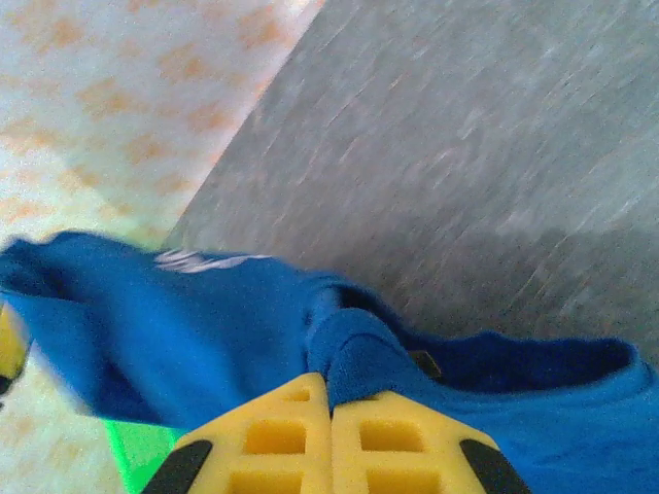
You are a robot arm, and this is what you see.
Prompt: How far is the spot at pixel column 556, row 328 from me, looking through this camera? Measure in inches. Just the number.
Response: 11.3

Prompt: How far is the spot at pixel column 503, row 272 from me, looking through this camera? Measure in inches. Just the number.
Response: 12.2

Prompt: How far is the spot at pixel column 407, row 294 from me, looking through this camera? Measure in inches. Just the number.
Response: 14.6

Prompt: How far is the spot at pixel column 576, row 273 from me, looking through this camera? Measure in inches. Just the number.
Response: 10.8

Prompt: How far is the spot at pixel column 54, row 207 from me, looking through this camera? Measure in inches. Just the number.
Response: 21.9

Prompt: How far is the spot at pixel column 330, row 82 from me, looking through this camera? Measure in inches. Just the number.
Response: 16.6

